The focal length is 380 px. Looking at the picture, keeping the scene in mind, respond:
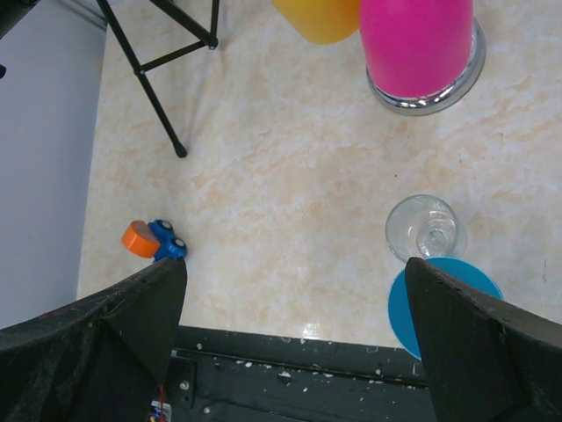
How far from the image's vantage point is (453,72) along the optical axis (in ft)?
0.916

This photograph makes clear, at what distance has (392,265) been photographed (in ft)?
1.526

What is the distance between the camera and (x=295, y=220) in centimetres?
55.0

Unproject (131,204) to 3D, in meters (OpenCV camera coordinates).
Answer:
(-0.289, -0.013, 0.751)

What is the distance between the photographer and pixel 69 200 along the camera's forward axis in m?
0.864

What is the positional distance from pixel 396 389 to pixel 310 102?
40.6 cm

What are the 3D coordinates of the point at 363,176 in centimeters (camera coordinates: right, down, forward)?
(11.1, -4.6, 50.4)

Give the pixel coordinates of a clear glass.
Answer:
(424,229)

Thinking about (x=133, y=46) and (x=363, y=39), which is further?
(x=133, y=46)

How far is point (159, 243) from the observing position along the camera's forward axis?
63.2 cm

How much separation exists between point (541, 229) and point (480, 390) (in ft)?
1.246

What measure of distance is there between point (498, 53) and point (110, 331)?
0.506m

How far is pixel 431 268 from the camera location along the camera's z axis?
0.411ft

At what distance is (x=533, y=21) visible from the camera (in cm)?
42.2

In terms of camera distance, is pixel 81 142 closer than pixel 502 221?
No

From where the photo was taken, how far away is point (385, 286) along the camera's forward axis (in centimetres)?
46.5

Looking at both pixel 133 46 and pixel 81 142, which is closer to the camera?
pixel 133 46

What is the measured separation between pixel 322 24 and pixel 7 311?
789 mm
